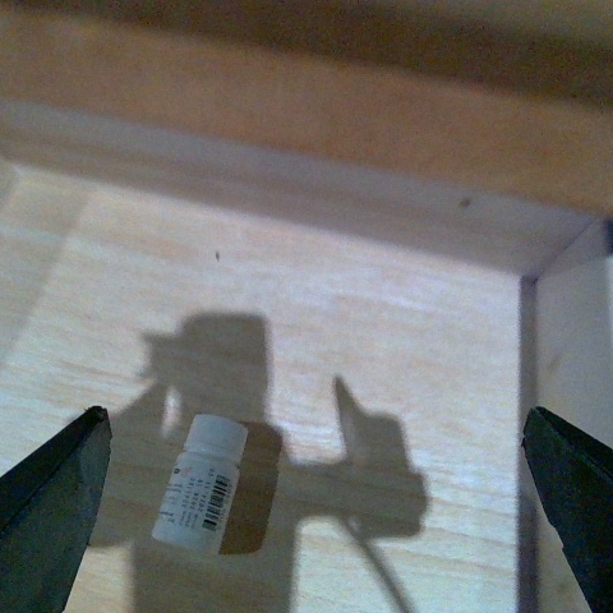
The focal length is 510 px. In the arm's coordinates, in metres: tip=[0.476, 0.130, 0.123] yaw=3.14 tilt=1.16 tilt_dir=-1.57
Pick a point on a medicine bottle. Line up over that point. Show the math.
Medicine bottle: at (202, 499)
Spot straight below the gripper: (287, 571)
Gap right in the image: about -0.037 m
Gap up in the image: about 0.021 m
Image right, in the arm's axes = (cos(yaw), sin(yaw)) = (cos(3.14), sin(3.14)) = (-1.000, 0.002)
Image up, in the arm's axes = (-sin(yaw), cos(yaw)) = (-0.002, -1.000)
Move = gap right * image right + gap up * image up = -0.037 * (-1.000, 0.002) + 0.021 * (-0.002, -1.000) = (0.037, -0.021) m
Target = tip + move = (0.476, 0.130) + (0.037, -0.021) = (0.513, 0.109) m
Distance to move = sqrt(0.037^2 + (-0.021)^2) = 0.043 m
Lined up before moving (within 0.02 m)? 0.043 >= 0.02, so no
